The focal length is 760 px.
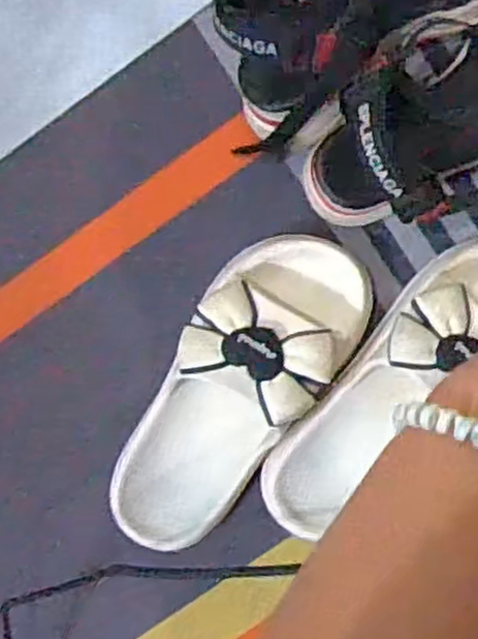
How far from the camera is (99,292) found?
53.5 centimetres

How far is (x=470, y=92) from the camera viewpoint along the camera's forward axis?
504 millimetres

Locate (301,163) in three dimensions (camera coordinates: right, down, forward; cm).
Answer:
(4.3, -10.4, 51.3)

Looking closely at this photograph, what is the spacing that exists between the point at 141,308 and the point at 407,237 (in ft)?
0.63

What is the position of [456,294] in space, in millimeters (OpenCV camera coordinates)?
(136, -16, 465)

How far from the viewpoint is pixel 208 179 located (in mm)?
519

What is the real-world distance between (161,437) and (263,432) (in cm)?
6.8

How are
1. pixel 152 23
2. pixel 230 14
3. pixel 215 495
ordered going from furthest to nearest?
pixel 152 23 > pixel 215 495 > pixel 230 14

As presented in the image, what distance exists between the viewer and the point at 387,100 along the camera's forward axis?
0.50m

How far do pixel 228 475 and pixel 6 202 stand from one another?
0.760 feet

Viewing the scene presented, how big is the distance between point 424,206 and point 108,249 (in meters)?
0.22

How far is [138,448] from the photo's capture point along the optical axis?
1.686ft

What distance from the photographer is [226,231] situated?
529 millimetres

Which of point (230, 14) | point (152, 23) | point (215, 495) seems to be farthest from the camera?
point (152, 23)

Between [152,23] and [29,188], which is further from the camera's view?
[152,23]

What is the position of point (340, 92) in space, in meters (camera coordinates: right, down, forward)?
(0.067, -0.148, 0.500)

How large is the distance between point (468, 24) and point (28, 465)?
41.0 cm

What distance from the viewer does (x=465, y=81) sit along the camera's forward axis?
50.2cm

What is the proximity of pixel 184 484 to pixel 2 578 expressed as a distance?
0.434ft

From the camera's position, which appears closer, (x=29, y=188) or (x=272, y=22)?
(x=272, y=22)

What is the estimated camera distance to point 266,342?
1.553 ft

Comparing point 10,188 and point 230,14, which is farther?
point 10,188

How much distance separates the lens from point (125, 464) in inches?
20.45
